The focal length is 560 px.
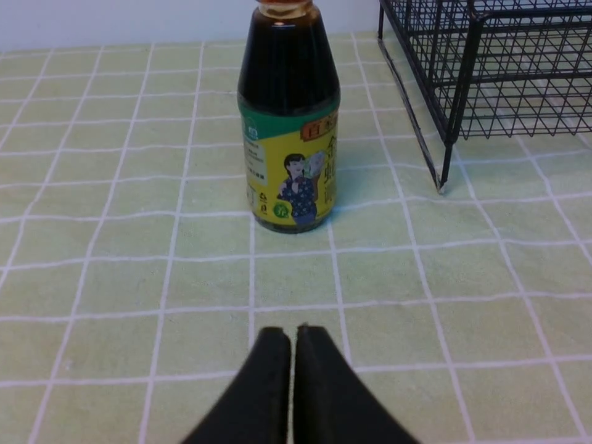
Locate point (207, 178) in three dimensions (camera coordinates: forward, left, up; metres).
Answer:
(0.386, 0.062, 0.030)

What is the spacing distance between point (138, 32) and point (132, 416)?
403 millimetres

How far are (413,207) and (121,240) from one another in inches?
7.28

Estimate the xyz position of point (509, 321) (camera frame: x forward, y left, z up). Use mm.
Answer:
(292, -110, -52)

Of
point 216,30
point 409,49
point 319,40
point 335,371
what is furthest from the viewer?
point 216,30

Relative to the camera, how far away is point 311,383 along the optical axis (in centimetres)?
9.0

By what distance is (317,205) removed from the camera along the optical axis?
0.332 m

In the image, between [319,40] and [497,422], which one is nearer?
[497,422]

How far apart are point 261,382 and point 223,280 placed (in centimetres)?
22.9

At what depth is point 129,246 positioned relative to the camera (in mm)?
336

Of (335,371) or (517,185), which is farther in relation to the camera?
(517,185)

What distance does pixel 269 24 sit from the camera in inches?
10.61

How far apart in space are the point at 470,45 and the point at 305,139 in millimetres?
99

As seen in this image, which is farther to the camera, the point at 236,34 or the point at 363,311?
the point at 236,34

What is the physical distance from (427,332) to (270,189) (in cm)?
11.7

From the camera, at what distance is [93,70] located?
50.5cm

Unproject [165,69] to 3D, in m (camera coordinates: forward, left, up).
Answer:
(0.504, 0.118, 0.138)

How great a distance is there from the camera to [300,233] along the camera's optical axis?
342mm

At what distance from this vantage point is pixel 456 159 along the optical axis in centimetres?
39.6

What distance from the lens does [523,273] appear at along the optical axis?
316mm

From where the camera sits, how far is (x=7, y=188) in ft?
1.249

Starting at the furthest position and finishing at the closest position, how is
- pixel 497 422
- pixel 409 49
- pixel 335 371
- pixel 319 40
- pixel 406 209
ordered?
pixel 409 49 → pixel 406 209 → pixel 319 40 → pixel 497 422 → pixel 335 371

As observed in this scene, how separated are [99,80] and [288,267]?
11.17 inches
